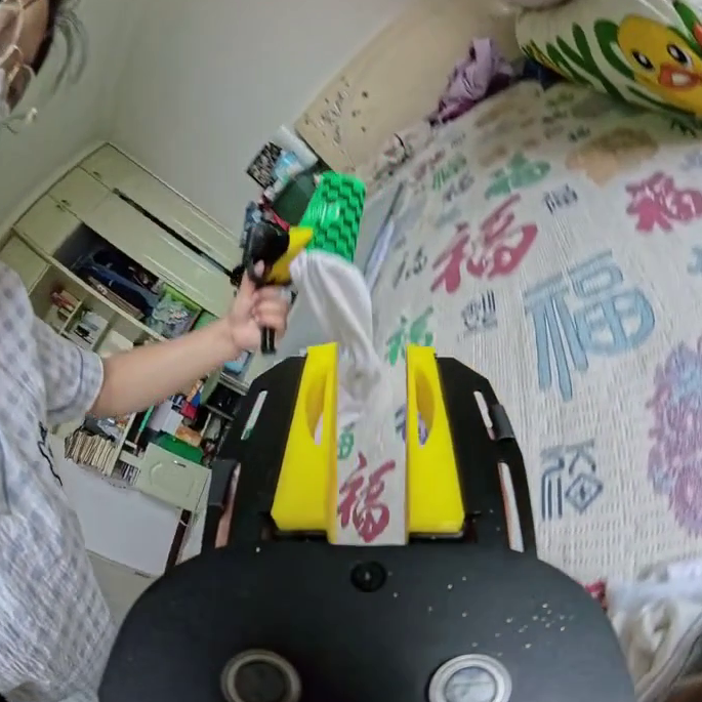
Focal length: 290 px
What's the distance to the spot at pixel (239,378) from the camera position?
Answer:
2145 mm
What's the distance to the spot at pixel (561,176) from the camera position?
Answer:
361 mm
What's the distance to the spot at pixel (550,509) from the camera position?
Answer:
179 mm
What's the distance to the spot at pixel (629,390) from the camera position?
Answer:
171 mm
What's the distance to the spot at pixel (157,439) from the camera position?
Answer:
1919 mm
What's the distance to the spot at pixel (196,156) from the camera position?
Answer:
1934 mm
